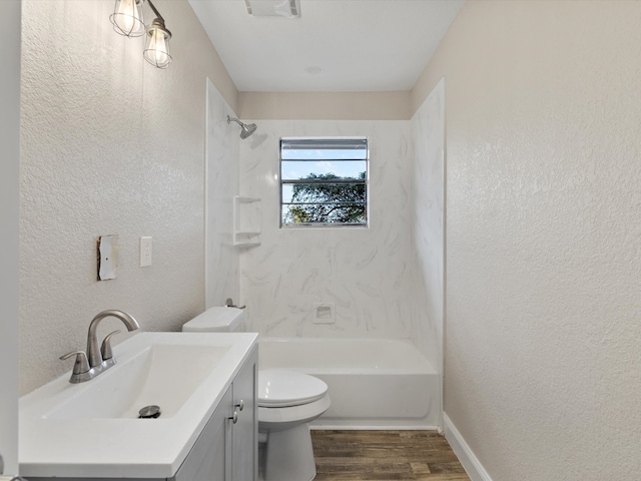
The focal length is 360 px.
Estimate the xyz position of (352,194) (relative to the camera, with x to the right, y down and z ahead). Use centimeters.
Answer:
(28, -40, 314)

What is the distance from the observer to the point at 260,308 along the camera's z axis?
9.97 ft

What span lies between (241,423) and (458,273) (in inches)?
54.0

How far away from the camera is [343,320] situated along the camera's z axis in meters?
3.03

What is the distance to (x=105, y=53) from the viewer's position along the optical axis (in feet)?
3.82

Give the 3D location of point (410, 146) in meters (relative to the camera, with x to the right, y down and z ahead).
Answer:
(0.76, -0.79, 3.00)

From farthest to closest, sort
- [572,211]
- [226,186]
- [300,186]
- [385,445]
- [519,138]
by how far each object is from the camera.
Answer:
[300,186] → [226,186] → [385,445] → [519,138] → [572,211]

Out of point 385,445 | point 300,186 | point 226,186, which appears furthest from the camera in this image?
point 300,186

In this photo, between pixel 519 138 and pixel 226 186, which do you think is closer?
pixel 519 138

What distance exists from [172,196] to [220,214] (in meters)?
0.74

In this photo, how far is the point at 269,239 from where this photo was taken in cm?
305

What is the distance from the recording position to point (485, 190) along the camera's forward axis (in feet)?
5.41

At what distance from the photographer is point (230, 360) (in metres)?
1.10

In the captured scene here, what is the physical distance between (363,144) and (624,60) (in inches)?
90.3

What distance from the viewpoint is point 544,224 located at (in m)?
1.20

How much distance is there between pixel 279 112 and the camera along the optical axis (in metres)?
3.03

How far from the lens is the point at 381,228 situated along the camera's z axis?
3.03 meters

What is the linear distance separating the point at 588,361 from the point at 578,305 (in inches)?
6.2

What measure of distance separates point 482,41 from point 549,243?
3.51 feet

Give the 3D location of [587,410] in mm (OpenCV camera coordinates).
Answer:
(761, 484, 1015)

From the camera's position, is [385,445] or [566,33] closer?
[566,33]

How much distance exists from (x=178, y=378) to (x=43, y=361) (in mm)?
385

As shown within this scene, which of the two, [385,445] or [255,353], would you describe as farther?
[385,445]
